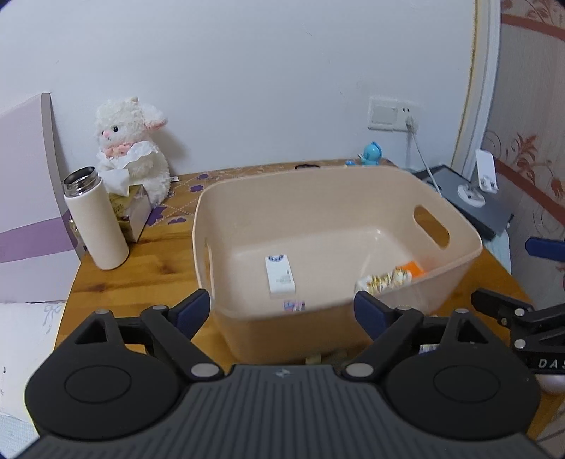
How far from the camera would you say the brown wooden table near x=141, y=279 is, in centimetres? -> About 34.2 cm
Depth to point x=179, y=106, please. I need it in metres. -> About 0.501 m
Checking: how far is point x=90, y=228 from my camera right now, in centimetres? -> About 30.0 cm
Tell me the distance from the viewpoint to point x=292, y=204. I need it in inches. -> About 14.5 in
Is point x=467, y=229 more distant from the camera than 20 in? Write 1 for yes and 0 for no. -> 0
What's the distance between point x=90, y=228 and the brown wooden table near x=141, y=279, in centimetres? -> About 10.7 cm
